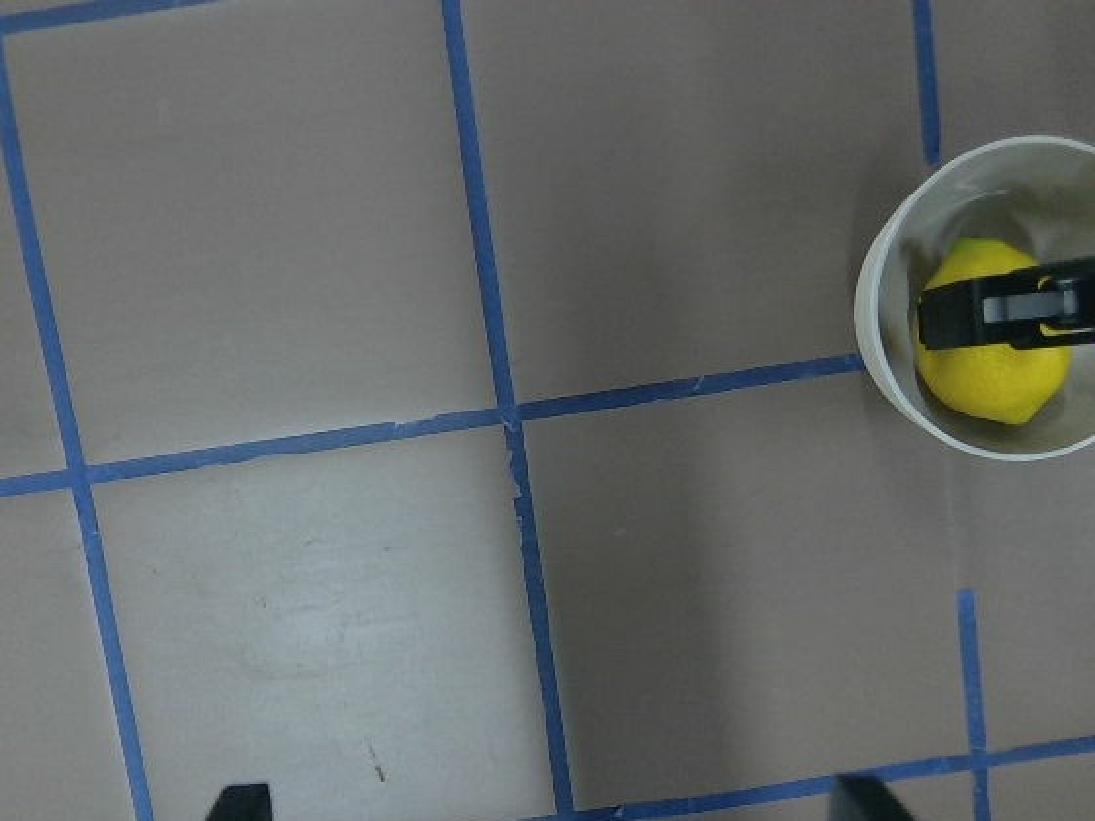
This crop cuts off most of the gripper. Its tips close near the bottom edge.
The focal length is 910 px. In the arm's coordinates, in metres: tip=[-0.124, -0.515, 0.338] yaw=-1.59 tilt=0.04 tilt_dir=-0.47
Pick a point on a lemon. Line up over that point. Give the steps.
Lemon: pixel (992, 382)
Going straight down, the gripper lands at: (492, 528)
Gap right in the picture ≈ 0.240 m
Gap up in the picture ≈ 0.074 m
Picture right, in the arm's axes = (cos(yaw), sin(yaw)) = (cos(-1.59), sin(-1.59)) = (-0.019, -1.000)
Picture up, in the arm's axes = (-sin(yaw), cos(yaw)) = (1.000, -0.019)
Move = gap right × picture right + gap up × picture up = 0.240 × (-0.019, -1.000) + 0.074 × (1.000, -0.019) = (0.069, -0.241) m
Target = tip + move = (-0.124, -0.515) + (0.069, -0.241) = (-0.055, -0.756) m
Distance to move = √(0.069² + (-0.241)²) = 0.251 m
Already lined up (within 0.02 m)? 0.251 ≥ 0.02, so no
